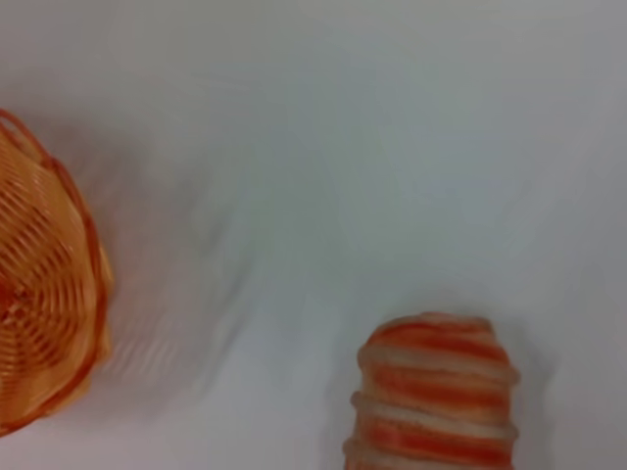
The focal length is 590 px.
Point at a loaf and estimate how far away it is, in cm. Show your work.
Position in the image: (435, 391)
Endpoints: (358, 391), (512, 391)
Size in the image = 512 − 358 = 154 px
Physical size ≈ 5.7 cm
Depth = focal length × physical size / size in the image = 590 × 5.7 / 154 = 21.8 cm
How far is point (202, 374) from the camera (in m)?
0.263
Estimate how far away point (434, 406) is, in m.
0.211
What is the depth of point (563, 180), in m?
0.264
